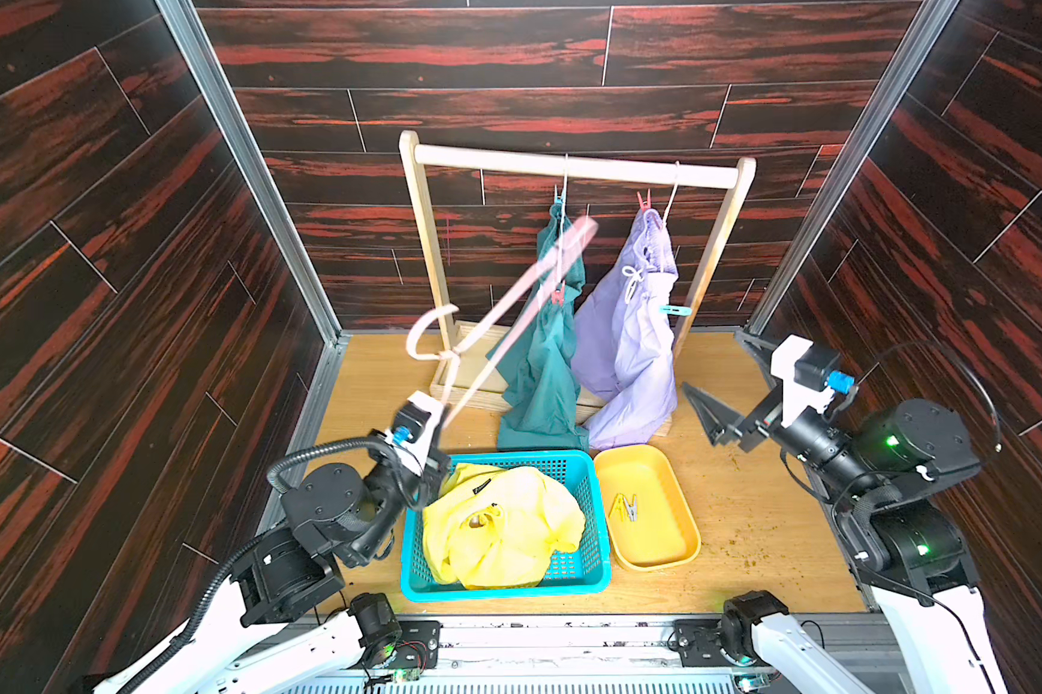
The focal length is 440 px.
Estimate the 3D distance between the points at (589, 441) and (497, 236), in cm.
50.5
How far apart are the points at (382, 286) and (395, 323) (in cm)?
14.9
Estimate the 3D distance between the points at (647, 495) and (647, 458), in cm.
7.8
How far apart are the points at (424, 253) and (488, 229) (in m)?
0.208
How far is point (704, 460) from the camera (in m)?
0.978
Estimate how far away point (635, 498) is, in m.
0.909
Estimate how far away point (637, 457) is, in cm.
91.3
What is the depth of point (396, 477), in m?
0.467
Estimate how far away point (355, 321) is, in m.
1.242
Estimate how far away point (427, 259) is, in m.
0.860
